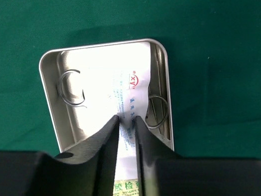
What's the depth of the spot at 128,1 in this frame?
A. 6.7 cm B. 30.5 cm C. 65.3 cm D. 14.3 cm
D. 14.3 cm
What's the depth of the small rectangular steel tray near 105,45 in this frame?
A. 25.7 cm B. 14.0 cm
B. 14.0 cm
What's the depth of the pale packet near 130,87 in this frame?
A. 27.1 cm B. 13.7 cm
B. 13.7 cm
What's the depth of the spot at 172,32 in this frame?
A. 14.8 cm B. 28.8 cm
A. 14.8 cm
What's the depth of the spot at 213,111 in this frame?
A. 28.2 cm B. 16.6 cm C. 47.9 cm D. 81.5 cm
B. 16.6 cm
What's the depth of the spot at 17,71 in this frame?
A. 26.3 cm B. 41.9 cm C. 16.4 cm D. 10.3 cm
C. 16.4 cm
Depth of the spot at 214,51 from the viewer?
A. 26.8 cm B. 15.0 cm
B. 15.0 cm
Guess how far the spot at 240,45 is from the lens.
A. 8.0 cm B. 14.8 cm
B. 14.8 cm
